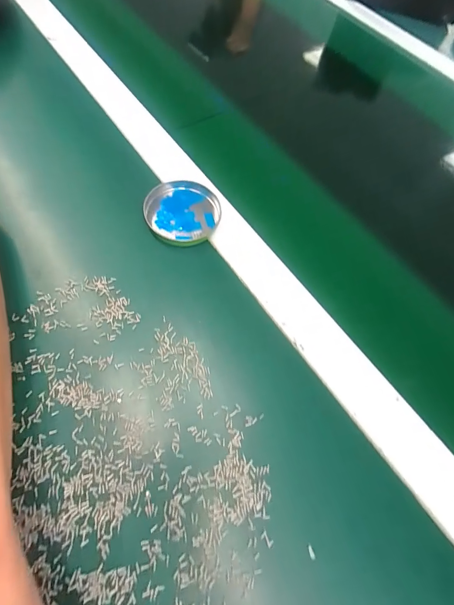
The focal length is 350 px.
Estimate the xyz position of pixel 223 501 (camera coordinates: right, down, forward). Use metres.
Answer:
(-0.004, 0.116, 0.223)

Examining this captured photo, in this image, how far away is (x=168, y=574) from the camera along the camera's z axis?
20.6cm

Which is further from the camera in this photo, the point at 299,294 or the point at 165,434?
the point at 299,294

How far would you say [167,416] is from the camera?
23.5cm

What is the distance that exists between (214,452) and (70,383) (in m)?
0.10

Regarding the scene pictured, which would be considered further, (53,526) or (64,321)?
(64,321)

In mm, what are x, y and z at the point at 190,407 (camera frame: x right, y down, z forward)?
(-26, 68, 239)

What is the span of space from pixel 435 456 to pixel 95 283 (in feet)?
0.87

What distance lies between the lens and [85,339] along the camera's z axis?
0.24m

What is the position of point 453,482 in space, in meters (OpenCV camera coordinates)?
(0.142, 0.111, 0.249)

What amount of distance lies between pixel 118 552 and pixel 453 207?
121.0cm

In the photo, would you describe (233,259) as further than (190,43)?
No

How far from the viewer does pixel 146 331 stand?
253mm

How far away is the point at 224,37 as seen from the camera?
3.435ft

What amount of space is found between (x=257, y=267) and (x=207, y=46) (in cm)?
118.9

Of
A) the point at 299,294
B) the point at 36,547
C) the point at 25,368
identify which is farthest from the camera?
the point at 299,294

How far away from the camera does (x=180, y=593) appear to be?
8.04 inches

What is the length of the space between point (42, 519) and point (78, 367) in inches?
3.32

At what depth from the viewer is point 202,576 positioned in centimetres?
20.8

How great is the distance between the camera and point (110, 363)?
0.24 m

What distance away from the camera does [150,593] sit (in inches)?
7.95

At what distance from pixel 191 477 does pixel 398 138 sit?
1.14m

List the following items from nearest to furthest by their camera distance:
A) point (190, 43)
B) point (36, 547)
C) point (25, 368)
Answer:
point (36, 547) → point (25, 368) → point (190, 43)
